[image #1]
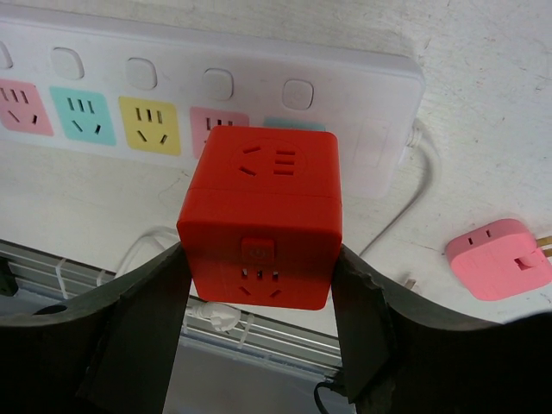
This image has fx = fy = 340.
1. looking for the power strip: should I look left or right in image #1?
Left.
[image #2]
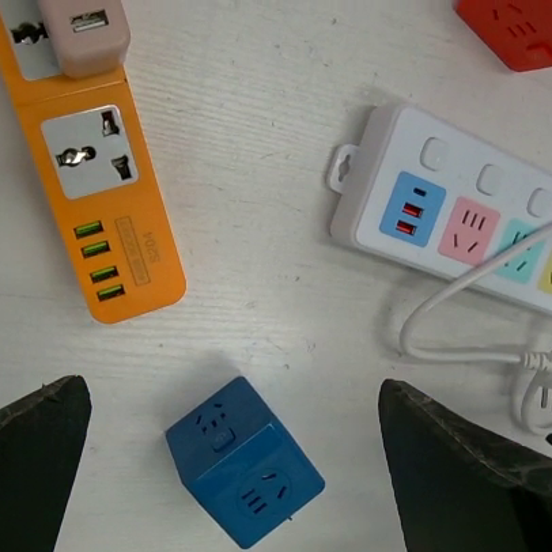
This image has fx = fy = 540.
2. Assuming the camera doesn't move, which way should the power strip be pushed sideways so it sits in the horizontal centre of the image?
Right.
